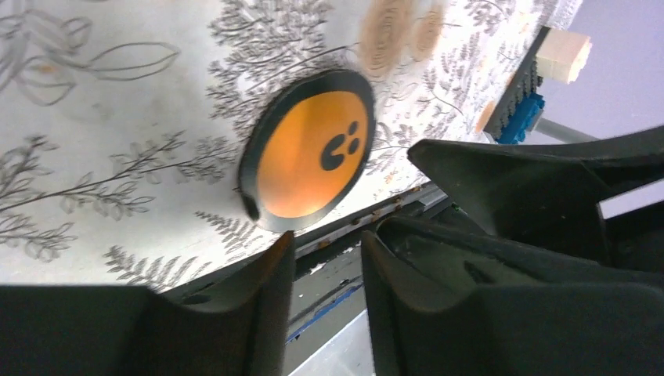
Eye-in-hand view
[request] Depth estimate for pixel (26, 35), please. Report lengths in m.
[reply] 0.064 m
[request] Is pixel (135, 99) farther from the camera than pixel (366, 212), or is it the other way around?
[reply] pixel (366, 212)
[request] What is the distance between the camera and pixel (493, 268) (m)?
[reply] 0.115 m
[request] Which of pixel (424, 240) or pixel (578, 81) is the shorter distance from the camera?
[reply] pixel (424, 240)
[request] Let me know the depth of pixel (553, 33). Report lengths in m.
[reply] 0.365 m
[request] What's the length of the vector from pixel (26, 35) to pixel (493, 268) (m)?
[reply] 0.137 m
